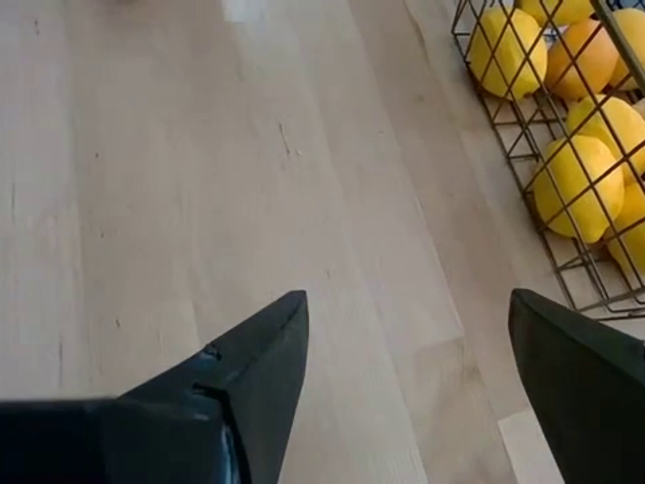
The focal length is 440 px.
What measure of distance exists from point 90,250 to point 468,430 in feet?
0.722

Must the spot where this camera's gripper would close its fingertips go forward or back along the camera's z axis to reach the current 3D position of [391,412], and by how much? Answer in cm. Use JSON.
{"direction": "forward", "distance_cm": 12.1}

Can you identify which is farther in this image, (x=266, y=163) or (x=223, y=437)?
(x=266, y=163)

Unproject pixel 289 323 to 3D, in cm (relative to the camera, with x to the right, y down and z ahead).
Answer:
(-0.6, 1.6, 8.8)

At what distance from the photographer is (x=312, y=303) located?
24.3 centimetres

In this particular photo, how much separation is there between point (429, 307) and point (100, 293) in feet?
0.576

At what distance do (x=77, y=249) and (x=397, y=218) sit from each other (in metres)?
0.176

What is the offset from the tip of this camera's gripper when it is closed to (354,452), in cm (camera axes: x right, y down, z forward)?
(-0.5, 8.7, 11.0)

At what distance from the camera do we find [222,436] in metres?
0.061

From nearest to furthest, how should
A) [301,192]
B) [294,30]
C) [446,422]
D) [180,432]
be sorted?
[180,432]
[446,422]
[301,192]
[294,30]

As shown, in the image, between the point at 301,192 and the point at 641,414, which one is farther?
the point at 301,192

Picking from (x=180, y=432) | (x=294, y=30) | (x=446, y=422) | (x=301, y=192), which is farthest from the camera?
(x=294, y=30)

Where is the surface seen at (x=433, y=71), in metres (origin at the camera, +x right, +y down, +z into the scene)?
(0.085, -0.130, 0.326)

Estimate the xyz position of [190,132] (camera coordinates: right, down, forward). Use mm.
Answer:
(-78, -65, 267)

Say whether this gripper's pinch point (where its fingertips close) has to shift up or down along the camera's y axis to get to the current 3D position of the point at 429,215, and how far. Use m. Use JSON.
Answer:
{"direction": "up", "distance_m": 0.036}

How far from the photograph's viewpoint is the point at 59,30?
10.91 inches

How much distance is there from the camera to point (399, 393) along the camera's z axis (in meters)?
0.233

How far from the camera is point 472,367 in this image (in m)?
0.246

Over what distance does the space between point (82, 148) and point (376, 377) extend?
0.668ft

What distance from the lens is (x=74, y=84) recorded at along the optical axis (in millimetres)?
265

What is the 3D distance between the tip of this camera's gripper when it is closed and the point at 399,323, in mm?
145

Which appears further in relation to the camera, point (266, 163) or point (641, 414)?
point (266, 163)

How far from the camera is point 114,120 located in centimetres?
26.1

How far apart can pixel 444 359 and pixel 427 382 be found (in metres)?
0.017

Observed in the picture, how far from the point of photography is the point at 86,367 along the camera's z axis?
0.212 meters

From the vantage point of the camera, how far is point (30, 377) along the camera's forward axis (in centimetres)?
20.6

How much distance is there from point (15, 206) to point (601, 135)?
334 mm
